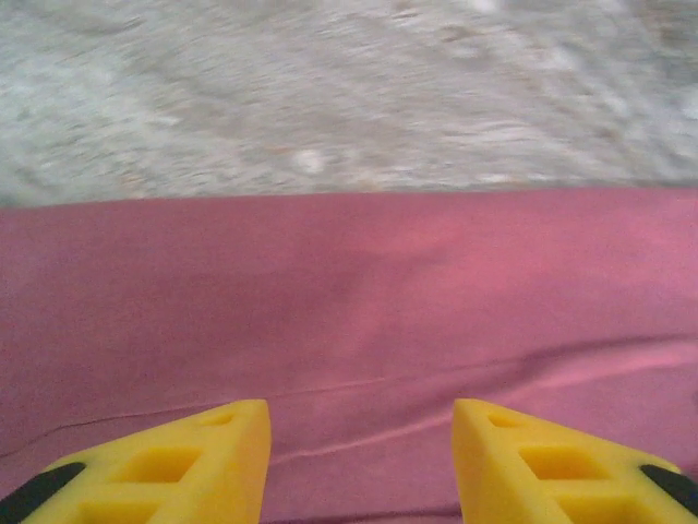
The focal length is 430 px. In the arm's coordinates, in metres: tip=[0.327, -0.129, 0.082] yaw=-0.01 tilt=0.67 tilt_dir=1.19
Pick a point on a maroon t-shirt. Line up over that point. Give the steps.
Maroon t-shirt: pixel (349, 295)
Spot straight below the gripper: (311, 390)
Gap right in the picture ~ 0.014 m
Gap up in the picture ~ 0.034 m
Picture right, in the arm's axes = (cos(yaw), sin(yaw)) = (cos(-0.01), sin(-0.01)) = (1.000, -0.010)
Picture up, in the arm's axes = (-sin(yaw), cos(yaw)) = (0.010, 1.000)
Move = gap right * picture right + gap up * picture up = 0.014 * (1.000, -0.010) + 0.034 * (0.010, 1.000) = (0.014, 0.034) m
Target = tip + move = (0.327, -0.129) + (0.014, 0.034) = (0.341, -0.095) m
Length of the move = sqrt(0.014**2 + 0.034**2) = 0.037 m
Lined up before moving (within 0.02 m)? 0.037 >= 0.02, so no
